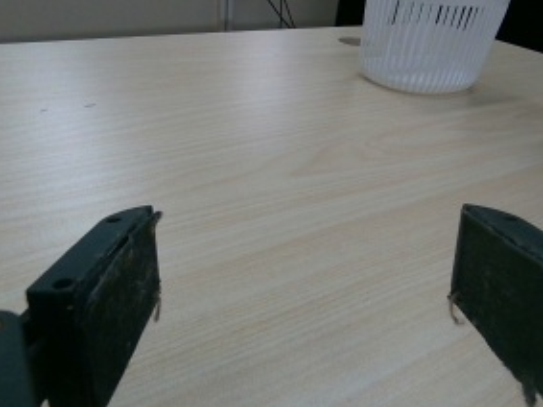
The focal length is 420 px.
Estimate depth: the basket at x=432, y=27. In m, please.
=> The camera is 0.381 m from the basket at x=432, y=27.
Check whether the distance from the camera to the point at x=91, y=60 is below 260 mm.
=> no
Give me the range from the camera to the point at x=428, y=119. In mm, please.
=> Looks like 367 mm.
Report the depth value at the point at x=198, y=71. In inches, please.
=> 16.4 in, roughly.
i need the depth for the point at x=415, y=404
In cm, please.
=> 14.7 cm from the camera.
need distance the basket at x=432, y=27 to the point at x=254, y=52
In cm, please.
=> Estimated: 20.3 cm.
